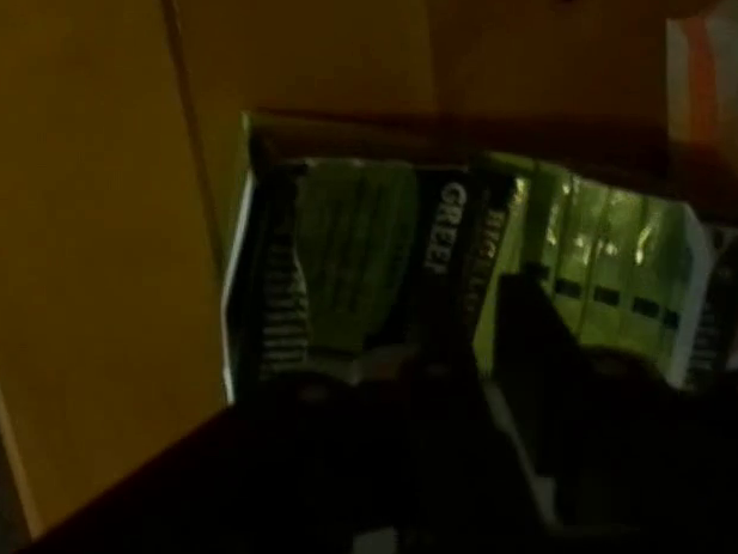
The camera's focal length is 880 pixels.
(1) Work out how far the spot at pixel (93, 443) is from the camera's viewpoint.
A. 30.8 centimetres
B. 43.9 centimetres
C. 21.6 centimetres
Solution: A
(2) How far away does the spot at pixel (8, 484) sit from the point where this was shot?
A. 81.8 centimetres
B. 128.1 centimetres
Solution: B
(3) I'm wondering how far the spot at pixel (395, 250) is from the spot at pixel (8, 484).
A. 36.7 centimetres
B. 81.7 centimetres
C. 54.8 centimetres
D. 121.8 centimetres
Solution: D
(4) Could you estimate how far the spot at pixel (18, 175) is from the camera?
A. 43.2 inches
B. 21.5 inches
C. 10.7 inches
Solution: C
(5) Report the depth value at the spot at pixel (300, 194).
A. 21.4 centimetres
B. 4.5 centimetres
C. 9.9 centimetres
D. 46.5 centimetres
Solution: A
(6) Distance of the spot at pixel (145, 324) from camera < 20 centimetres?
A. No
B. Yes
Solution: A
